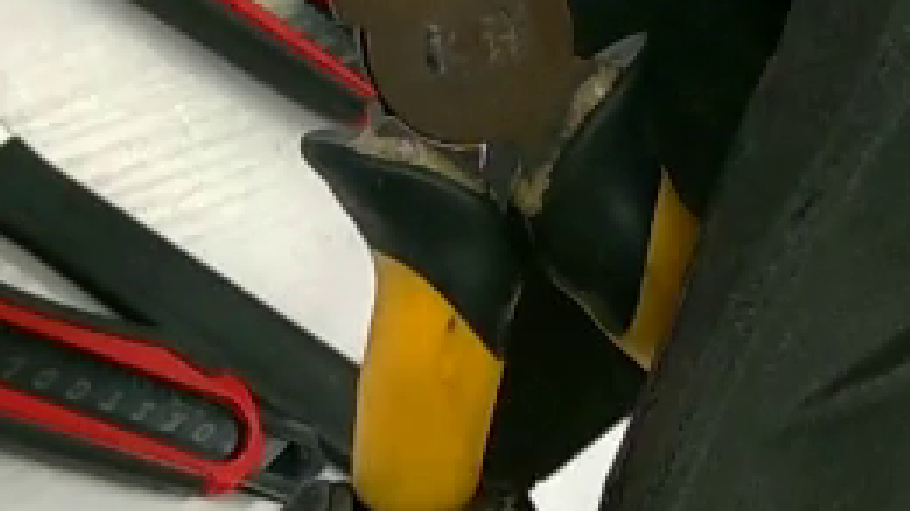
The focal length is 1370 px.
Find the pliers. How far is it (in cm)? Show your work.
Location: (505, 169)
Edges: (319, 171), (649, 132)
Span in the image = √((649 - 319)² + (171 - 132)²) = 332 px
Actual span ≈ 3.2 cm
Distance = focal length · actual span / span in the image = 1370 · 3.2 / 332 = 13.2 cm
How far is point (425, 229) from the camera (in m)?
0.127
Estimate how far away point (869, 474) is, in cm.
12.8
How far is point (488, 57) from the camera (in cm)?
12.2
